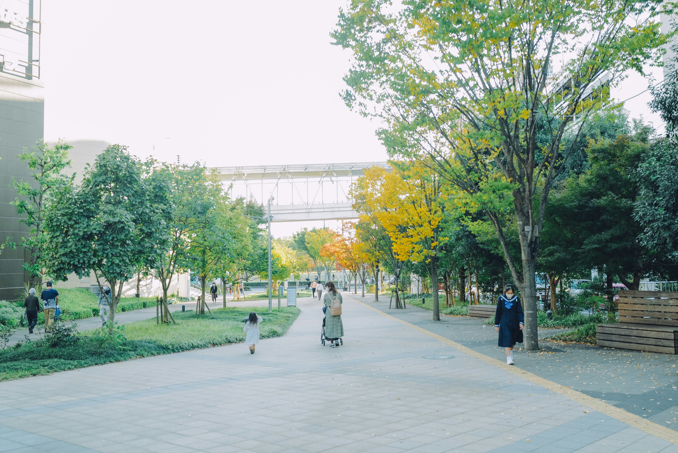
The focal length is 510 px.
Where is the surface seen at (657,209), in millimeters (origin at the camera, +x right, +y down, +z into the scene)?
(6572, -342, 10492)

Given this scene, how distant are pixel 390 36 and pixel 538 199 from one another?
629cm

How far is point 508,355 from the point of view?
32.5ft

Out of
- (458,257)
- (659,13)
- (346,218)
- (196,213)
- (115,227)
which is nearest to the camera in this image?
(659,13)

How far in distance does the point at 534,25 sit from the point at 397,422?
8438 mm

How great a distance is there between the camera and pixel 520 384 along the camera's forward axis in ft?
26.3

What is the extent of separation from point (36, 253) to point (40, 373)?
46.7ft

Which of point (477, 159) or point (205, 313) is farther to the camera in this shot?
point (205, 313)

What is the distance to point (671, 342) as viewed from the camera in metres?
10.6

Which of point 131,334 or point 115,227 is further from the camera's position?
point 131,334

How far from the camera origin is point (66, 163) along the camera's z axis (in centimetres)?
2281

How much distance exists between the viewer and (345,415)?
6402 mm

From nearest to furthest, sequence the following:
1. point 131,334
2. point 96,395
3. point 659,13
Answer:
point 96,395
point 659,13
point 131,334

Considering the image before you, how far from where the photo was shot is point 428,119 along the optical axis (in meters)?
12.5

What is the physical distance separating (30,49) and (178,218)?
14.7 meters

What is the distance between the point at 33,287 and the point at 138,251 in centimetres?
1428

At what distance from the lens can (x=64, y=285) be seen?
30.3m

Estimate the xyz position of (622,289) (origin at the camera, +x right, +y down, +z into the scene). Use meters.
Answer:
(6.94, 1.54, 12.44)

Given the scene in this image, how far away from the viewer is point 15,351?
37.0 feet

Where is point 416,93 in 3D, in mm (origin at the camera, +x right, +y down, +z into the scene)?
(1750, -3006, 11500)

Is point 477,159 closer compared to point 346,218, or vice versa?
point 477,159

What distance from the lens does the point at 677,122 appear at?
1040 cm

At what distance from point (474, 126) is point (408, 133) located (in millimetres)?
1782
